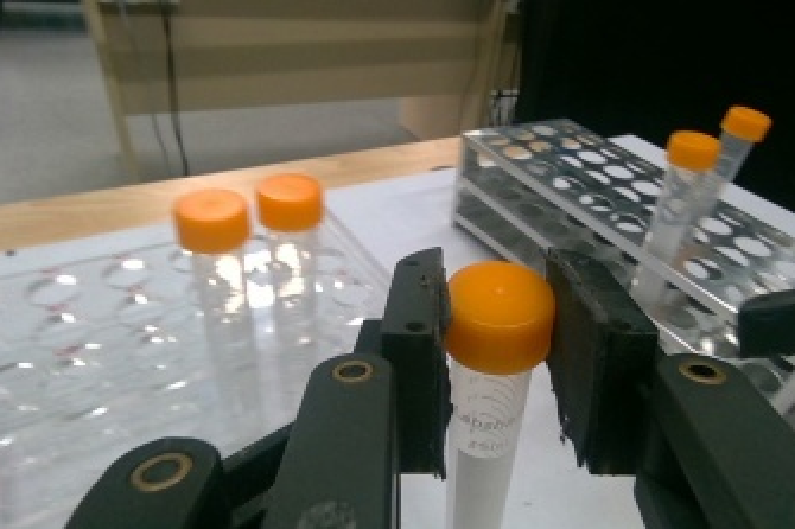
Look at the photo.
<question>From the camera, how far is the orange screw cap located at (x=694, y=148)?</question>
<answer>Close to 8.8in.</answer>
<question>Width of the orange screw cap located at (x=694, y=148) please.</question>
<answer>That'd be about 0.8in.</answer>
